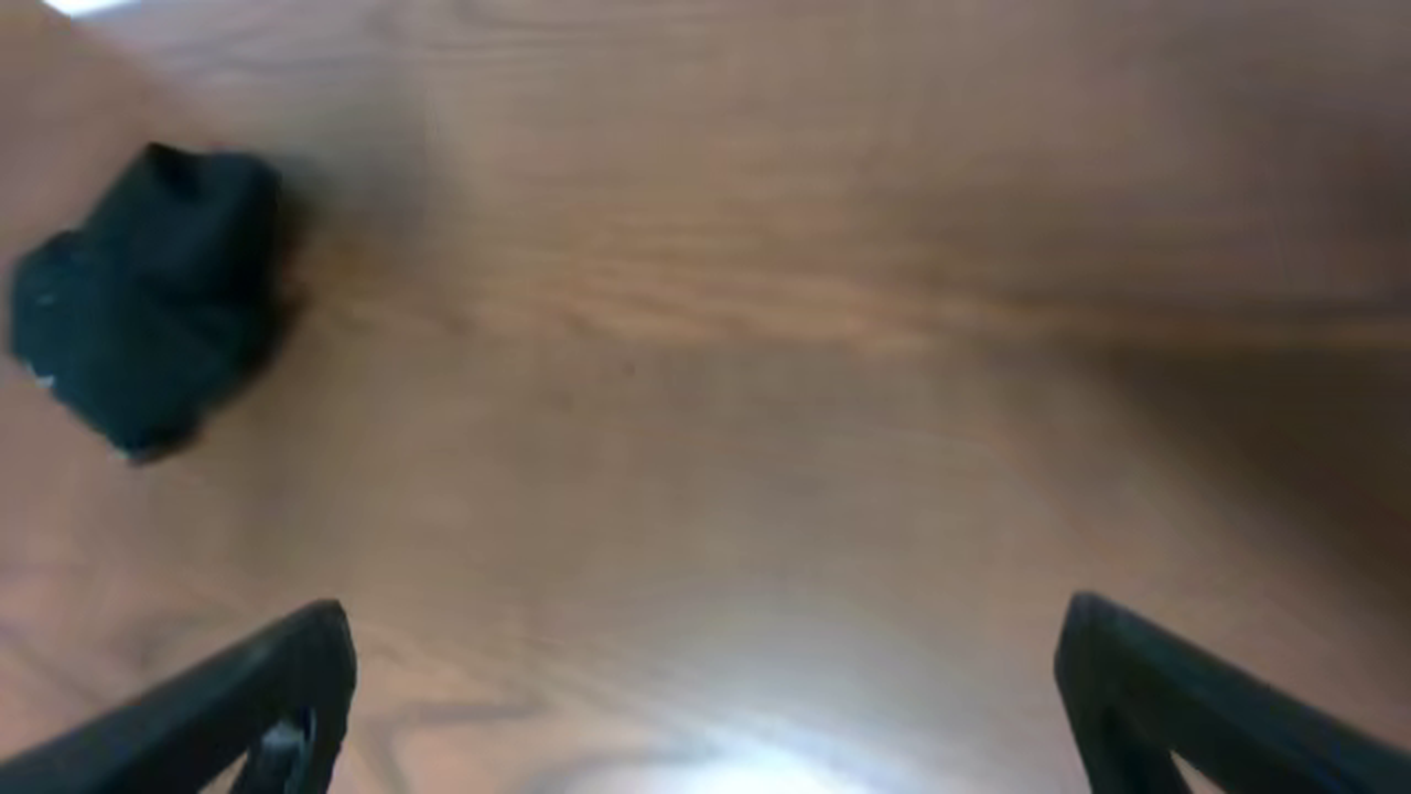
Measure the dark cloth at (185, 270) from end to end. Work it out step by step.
True size ≈ 18.9 cm
Edge pixels: (55, 396), (279, 180)
Size in the image = √((279 - 55)² + (396 - 180)²) = 311 px
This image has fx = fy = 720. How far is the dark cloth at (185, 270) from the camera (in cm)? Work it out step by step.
Distance = focal length × true size / size in the image = 720 × 18.9 / 311 = 43.8 cm
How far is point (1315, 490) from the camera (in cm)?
24.1
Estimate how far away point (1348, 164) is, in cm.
26.4
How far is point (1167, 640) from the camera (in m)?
0.077
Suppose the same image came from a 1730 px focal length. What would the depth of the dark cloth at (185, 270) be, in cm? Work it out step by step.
Distance = focal length × true size / size in the image = 1730 × 18.9 / 311 = 105.1 cm
